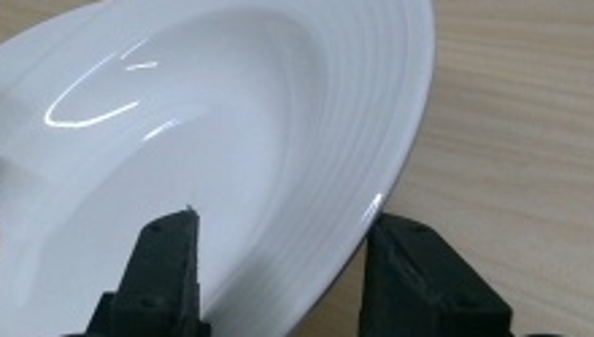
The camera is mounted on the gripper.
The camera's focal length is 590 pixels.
Prompt: what depth is point (225, 4) at
Give it in metres. Answer in JSON.
Response: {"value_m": 0.213}

Prompt: Tell me how far into the scene point (6, 57) sits, measured from the camera. Give it in metres. Answer in JSON.
Response: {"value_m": 0.268}

Prompt: How much larger is the depth of point (33, 125) than that of point (476, 322)? Give it in metres. Answer in JSON.
Response: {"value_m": 0.162}

Prompt: Guess how far point (33, 66) is from the lens. Give it in metres. Answer in JSON.
Response: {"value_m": 0.252}

Prompt: Out of point (263, 87) and point (355, 200), which is closer in? Answer in JSON.
Response: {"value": "point (355, 200)"}

Prompt: Kindly provide the distance between point (6, 57) and point (33, 66). Give it in metres. Answer in JSON.
Response: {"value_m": 0.027}

